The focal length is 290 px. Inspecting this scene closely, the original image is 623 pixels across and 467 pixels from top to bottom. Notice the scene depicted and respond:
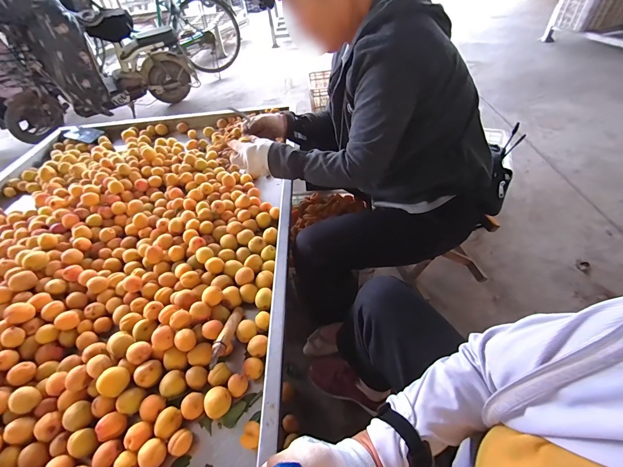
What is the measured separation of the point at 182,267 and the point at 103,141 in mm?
876

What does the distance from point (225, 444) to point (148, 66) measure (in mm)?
2657

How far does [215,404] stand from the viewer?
1.538 ft

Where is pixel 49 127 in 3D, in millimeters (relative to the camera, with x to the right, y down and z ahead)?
(-1907, -775, 2109)

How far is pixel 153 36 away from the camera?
2.160 m

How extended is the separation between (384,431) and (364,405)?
483 mm

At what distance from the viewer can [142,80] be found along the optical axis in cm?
225.3

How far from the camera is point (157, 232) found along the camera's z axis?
76.5 centimetres

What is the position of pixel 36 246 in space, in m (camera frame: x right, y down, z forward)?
(-0.685, 0.033, 0.721)

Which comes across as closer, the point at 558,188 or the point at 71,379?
the point at 71,379

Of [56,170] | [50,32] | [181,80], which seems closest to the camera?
[56,170]

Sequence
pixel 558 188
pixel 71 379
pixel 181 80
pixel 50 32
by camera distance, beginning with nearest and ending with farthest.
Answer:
1. pixel 71 379
2. pixel 558 188
3. pixel 50 32
4. pixel 181 80

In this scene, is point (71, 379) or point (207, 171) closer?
point (71, 379)

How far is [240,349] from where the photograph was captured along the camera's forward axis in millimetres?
576

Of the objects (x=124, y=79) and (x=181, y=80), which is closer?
(x=124, y=79)

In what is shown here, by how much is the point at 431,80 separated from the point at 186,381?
0.728m

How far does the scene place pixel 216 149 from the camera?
1058 mm

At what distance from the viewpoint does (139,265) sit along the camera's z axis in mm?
710

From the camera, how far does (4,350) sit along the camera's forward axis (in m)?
0.543

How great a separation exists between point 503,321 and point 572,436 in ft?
2.917

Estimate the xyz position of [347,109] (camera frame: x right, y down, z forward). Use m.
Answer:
(0.083, -0.285, 0.665)

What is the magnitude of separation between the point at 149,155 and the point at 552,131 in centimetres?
225.7

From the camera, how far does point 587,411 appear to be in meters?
0.213
